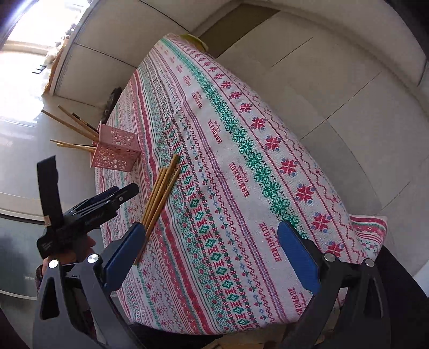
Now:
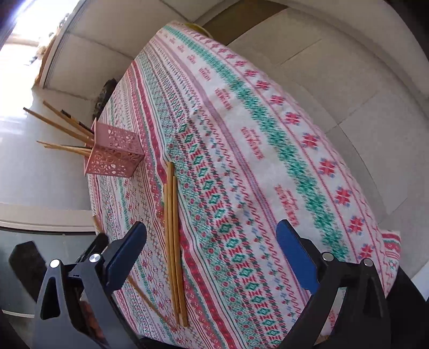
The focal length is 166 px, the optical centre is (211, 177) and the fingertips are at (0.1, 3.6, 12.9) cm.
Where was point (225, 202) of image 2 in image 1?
[195, 181]
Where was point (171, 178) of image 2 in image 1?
[158, 167]
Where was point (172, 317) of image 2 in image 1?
[157, 297]
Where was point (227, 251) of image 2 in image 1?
[195, 223]
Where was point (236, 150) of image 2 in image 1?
[203, 139]
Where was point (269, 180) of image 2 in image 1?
[224, 158]
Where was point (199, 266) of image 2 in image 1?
[176, 240]
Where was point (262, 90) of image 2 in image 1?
[225, 88]
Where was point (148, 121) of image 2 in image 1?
[145, 123]
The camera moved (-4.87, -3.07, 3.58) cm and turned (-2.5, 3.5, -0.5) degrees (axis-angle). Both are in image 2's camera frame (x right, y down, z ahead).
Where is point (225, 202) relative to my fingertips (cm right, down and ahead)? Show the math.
Match in image 1: (195, 181)
Lens distortion: small
Without the rotation = (195, 181) rotated by (2.5, -3.5, 0.5) degrees = (185, 174)
Parallax in x = 185 − 225 = -40 px
Pixels from centre = 185 − 211 = -26 px
Depth = (focal length × move right − pixels from centre × move ahead) / parallax = (166 × (-4.87) − (-26) × 3.58) / (-40) = (-808.42 − (-93.08)) / (-40) = -715.34 / (-40) = 17.9 cm
Right of the camera = (x − centre x) × depth / focal length = (225 − 211) × 17.9 / 166 = 1.5 cm
Down from the camera = (y − centre y) × depth / focal length = (202 − 177) × 17.9 / 166 = 2.7 cm
From the fingertips = (right, down, depth) − fingertips = (1.5, 2.7, 17.9) − (0.1, 3.6, 12.9) = (1.4, -0.9, 5.0) cm
Between the fingers? no
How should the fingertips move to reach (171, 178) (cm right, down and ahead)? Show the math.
Match in image 1: (158, 167)
Lens distortion: small
Without the rotation = (158, 167) rotated by (2.5, -3.5, 0.5) degrees = (146, 159)
Parallax in x = 146 − 171 = -25 px
Pixels from centre = 146 − 211 = -65 px
Depth = (focal length × move right − pixels from centre × move ahead) / parallax = (166 × (-4.87) − (-65) × 3.58) / (-25) = (-808.42 − (-232.7)) / (-25) = -575.72 / (-25) = 23.0 cm
Right of the camera ≈ -5.8 cm
Down from the camera ≈ 0.2 cm
From the fingertips = (right, down, depth) − fingertips = (-5.8, 0.2, 23.0) − (0.1, 3.6, 12.9) = (-5.9, -3.4, 10.1) cm
Between the fingers? no
